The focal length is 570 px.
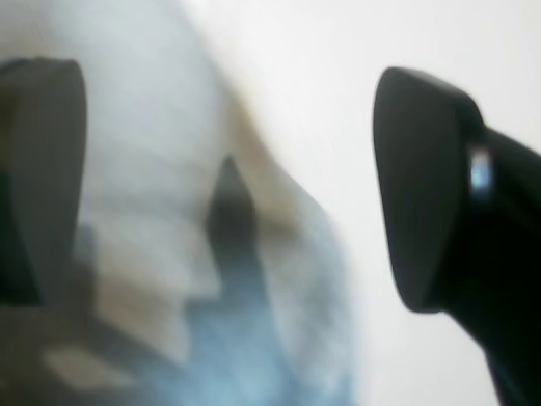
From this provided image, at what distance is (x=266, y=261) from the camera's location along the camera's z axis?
230mm

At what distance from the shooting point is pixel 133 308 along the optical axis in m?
0.217

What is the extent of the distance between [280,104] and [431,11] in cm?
8.0

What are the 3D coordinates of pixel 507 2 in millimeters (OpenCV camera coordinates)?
(105, -90, 256)

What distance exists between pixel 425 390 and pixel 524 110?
0.131m

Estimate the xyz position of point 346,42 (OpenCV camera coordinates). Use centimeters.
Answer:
(3.1, -6.7, 23.5)

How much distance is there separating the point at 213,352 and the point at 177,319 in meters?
0.020

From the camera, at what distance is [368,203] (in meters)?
0.243

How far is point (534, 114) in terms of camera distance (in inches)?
10.39

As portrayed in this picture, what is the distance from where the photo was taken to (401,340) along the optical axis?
0.826 feet

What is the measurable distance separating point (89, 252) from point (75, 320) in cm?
2.6

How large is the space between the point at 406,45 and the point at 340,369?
138mm

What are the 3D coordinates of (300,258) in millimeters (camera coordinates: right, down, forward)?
(11, 22, 235)

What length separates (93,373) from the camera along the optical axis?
0.705ft

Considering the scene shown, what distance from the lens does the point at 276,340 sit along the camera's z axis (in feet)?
0.766

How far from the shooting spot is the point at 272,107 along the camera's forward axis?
227 mm

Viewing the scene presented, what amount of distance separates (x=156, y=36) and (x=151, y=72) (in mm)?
14

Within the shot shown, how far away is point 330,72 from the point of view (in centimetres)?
23.4
